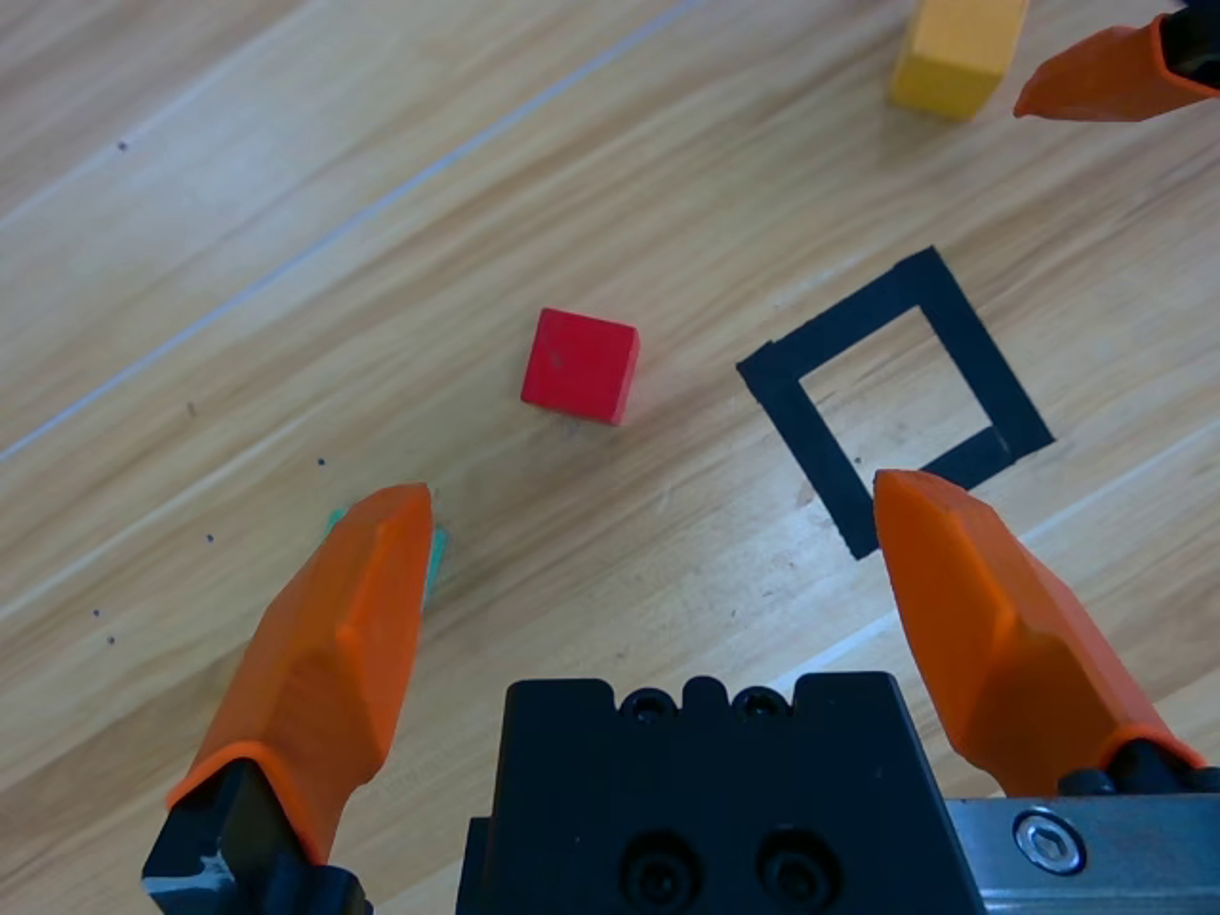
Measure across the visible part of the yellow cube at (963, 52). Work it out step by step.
Physical span ~ 4.2 cm
Endpoints: (906, 36), (1009, 66)
Span in pixels = sqrt((1009 - 906)**2 + (66 - 36)**2) = 107 px
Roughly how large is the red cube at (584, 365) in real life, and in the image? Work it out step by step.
Physical span ~ 4.3 cm
Endpoints: (531, 352), (632, 378)
Span in pixels = sqrt((632 - 531)**2 + (378 - 352)**2) = 104 px
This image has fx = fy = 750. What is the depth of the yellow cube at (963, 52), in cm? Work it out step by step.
Depth = focal length * physical span / span in pixels = 750 * 4.2 / 107 = 29.4 cm
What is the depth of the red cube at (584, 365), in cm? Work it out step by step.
Depth = focal length * physical span / span in pixels = 750 * 4.3 / 104 = 31.0 cm
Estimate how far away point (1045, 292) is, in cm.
32.8
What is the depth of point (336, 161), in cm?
35.6
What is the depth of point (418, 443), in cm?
35.2
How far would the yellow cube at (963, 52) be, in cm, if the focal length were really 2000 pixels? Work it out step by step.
Depth = focal length * physical span / span in pixels = 2000 * 4.2 / 107 = 78.5 cm
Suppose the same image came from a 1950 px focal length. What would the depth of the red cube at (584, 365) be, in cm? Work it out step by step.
Depth = focal length * physical span / span in pixels = 1950 * 4.3 / 104 = 80.6 cm
